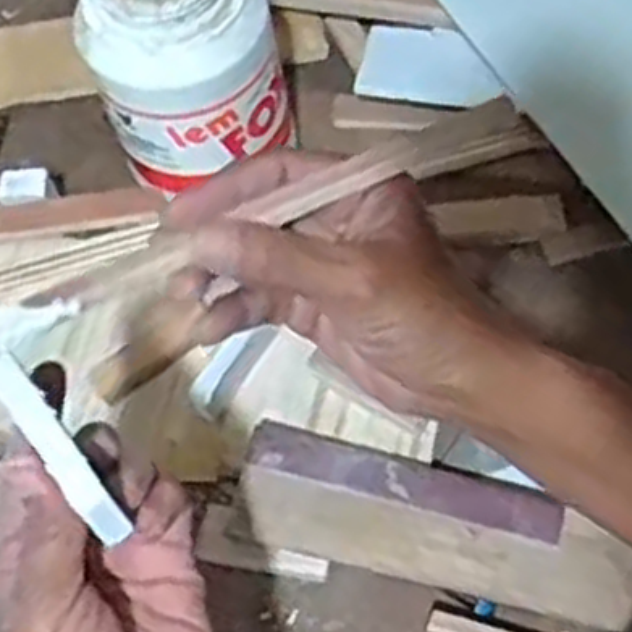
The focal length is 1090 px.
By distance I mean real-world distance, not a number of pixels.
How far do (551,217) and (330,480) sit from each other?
20.0cm

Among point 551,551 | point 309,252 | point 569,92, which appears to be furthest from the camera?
point 569,92

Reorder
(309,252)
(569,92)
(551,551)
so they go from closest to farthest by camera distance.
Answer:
(309,252)
(551,551)
(569,92)

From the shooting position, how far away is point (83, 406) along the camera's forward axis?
573 millimetres

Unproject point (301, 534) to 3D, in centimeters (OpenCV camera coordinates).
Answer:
(-0.5, 10.2, 52.3)

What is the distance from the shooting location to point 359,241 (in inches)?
13.84

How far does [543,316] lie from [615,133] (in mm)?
108

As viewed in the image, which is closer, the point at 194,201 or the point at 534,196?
the point at 194,201

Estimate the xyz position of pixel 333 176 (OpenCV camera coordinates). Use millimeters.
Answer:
(6, -45, 353)

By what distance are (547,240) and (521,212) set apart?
0.071ft

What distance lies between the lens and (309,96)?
2.268 feet

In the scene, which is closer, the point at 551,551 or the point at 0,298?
the point at 551,551

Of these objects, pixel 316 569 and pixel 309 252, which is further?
pixel 316 569

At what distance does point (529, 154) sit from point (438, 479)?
0.683 feet

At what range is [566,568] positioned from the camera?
0.505 m

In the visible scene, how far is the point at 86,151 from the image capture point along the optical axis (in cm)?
68.0

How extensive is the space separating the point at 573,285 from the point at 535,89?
0.112 metres

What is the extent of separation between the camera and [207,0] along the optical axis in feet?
1.746

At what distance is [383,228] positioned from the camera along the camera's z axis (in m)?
0.351

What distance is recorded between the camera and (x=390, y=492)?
0.524 m

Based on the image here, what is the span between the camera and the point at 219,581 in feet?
1.795

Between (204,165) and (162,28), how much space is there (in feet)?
0.293

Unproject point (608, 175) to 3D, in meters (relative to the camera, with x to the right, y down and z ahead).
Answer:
(0.157, -0.076, 0.567)
